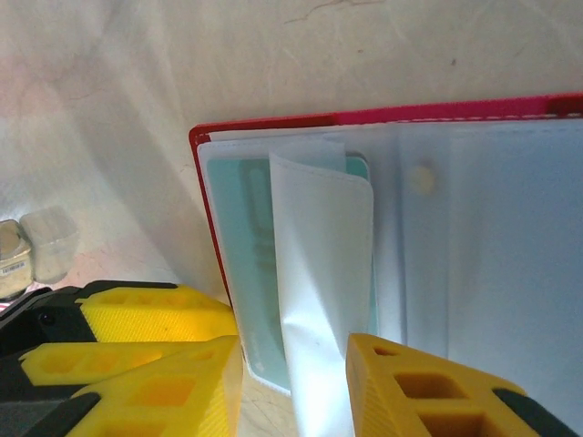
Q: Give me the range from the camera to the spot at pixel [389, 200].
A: I'd estimate 0.090 m.
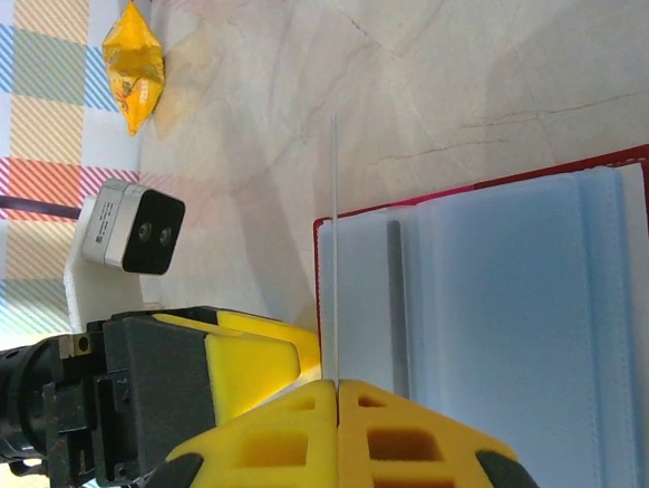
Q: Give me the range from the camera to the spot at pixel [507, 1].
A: I'd estimate 0.146 m.
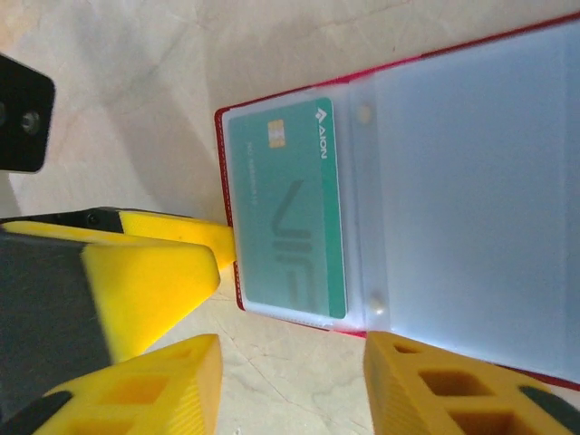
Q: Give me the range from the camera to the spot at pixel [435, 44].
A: I'd estimate 0.116 m.
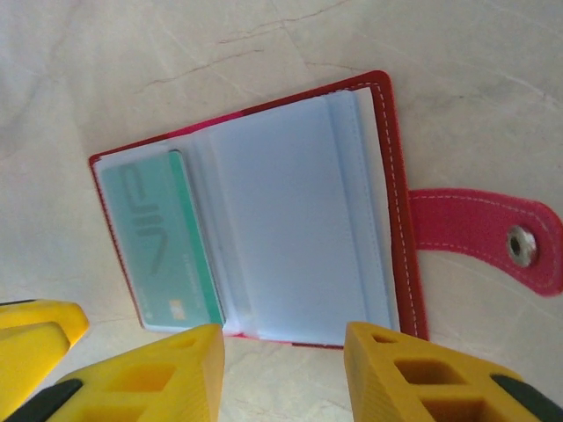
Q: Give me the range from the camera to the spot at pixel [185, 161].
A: I'd estimate 0.150 m.
